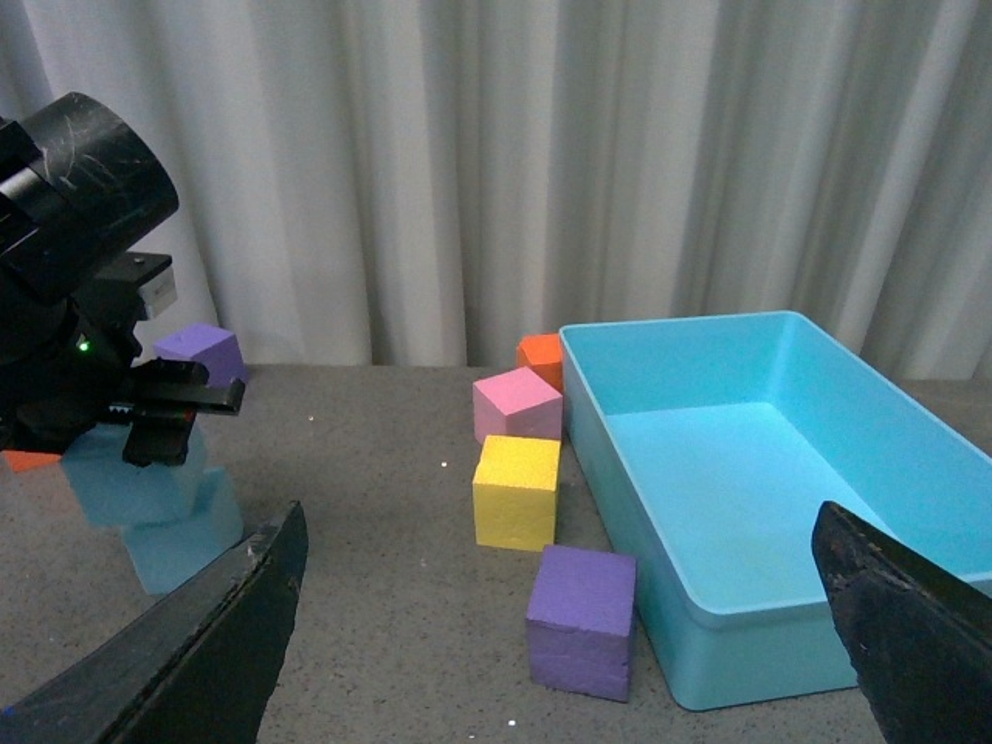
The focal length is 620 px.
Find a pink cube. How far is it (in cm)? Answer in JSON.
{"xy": [518, 403], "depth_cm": 52.5}
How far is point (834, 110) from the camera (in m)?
0.571
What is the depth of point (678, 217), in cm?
62.9
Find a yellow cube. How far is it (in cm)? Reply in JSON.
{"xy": [515, 484], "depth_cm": 42.7}
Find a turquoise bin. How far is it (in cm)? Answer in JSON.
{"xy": [718, 427], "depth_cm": 60.2}
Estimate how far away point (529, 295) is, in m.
0.696
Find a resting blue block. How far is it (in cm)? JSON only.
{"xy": [171, 551], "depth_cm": 41.2}
